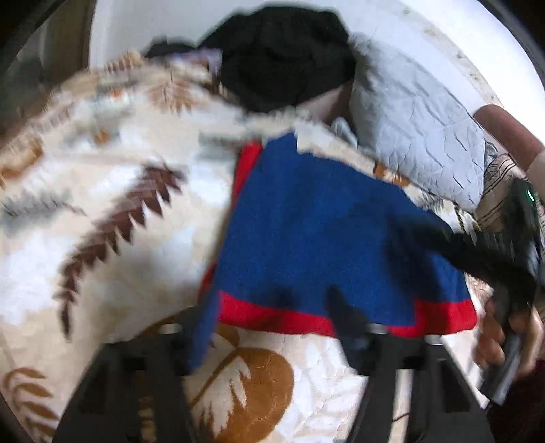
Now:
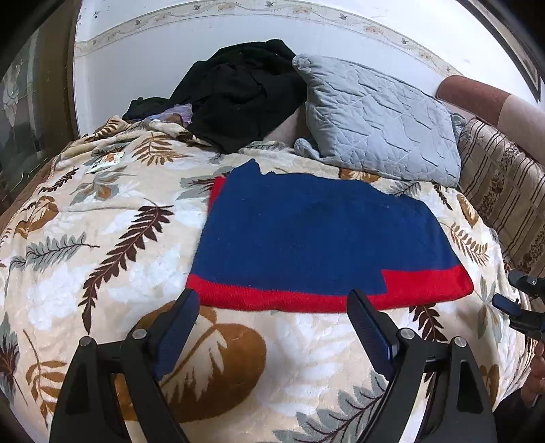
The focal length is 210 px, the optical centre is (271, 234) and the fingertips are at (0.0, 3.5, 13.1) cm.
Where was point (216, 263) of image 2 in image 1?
[240, 265]
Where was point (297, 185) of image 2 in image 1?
[335, 176]
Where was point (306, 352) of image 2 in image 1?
[332, 382]
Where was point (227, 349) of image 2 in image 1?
[250, 380]
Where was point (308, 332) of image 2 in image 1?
[336, 360]
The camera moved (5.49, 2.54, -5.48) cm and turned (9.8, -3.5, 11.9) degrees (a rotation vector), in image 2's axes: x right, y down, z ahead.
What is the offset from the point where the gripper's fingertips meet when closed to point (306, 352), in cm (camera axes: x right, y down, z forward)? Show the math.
Same point in image 1: (332, 382)
Lens distortion: too large to triangulate
Depth by eye ≈ 16.8 cm
Right of the camera ≈ 3.1 cm
Down from the camera ≈ 10.8 cm
From the fingertips = (right, down, depth) − fingertips = (3.1, 10.8, 16.8) − (0.0, 3.5, 13.1) = (3.1, 7.3, 3.7) cm
Between the fingers? no
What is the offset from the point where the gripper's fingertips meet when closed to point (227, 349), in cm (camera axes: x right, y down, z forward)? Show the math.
Same point in image 1: (250, 380)
Lens distortion: too large to triangulate
Depth by eye ≈ 15.9 cm
Right of the camera ≈ -3.9 cm
Down from the camera ≈ 10.0 cm
From the fingertips = (right, down, depth) − fingertips = (-3.9, 10.0, 15.9) − (0.0, 3.5, 13.1) = (-3.9, 6.5, 2.8) cm
Between the fingers? no
